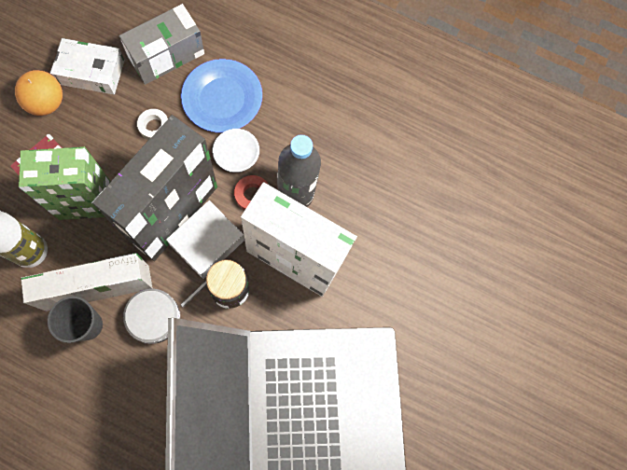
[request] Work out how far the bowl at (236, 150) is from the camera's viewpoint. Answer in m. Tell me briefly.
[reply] Looks like 1.027 meters.
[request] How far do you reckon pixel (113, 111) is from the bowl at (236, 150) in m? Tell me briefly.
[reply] The distance is about 0.235 meters.
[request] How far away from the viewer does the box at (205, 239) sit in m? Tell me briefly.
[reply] It's roughly 0.946 meters from the lens.
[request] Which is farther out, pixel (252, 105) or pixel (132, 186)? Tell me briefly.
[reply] I'd go with pixel (252, 105).
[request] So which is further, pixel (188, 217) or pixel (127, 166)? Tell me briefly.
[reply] Probably pixel (188, 217).
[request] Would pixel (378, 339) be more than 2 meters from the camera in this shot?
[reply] no
